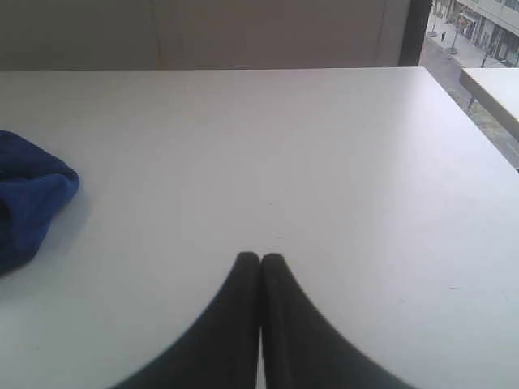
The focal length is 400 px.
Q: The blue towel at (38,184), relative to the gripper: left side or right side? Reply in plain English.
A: Looks like left.
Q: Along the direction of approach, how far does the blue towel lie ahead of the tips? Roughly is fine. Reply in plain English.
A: I'd say 0.22 meters.
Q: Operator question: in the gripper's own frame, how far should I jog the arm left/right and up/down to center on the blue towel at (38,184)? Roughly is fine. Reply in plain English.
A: It's 0.18 meters left and 0.05 meters down.
